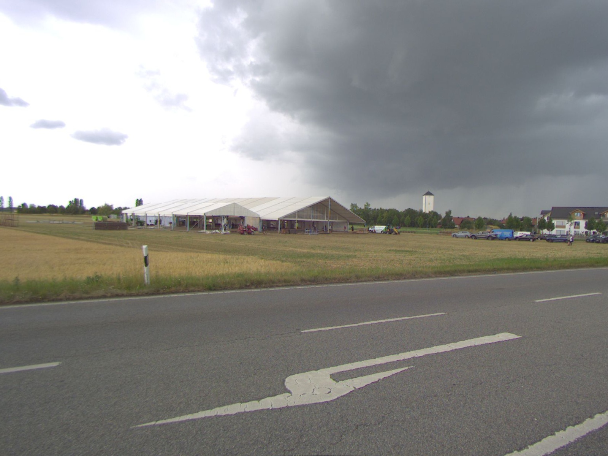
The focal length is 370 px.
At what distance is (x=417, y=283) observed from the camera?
1028cm

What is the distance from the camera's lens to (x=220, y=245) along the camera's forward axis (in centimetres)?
3308

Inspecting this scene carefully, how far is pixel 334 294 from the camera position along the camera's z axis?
8.39 metres

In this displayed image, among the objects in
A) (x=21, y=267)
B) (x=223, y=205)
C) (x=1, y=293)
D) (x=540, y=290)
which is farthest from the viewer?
(x=223, y=205)

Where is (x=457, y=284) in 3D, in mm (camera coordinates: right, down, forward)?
(4261, 1493, 10164)

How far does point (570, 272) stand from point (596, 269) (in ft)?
7.68

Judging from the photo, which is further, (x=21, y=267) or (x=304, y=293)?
(x=21, y=267)

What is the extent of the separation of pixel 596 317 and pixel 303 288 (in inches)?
233

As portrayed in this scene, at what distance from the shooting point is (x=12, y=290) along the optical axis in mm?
7768

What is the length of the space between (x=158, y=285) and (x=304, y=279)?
376 cm

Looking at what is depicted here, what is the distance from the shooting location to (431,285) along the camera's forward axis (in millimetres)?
10040

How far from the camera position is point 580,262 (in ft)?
59.5

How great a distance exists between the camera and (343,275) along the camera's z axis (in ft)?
36.7

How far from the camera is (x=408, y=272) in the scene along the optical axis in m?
12.5

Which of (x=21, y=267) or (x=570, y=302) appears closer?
(x=570, y=302)

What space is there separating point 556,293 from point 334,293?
551 cm

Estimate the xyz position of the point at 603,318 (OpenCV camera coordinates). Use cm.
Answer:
(534, 155, 638)

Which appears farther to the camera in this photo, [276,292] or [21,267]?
[21,267]

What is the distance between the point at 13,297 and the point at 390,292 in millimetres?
7716

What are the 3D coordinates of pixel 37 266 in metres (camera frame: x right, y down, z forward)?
(-8.94, 1.23, 13.10)

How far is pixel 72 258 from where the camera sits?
14.9 m

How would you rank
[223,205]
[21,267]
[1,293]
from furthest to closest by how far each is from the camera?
[223,205] → [21,267] → [1,293]

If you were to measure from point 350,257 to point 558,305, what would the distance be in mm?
16643
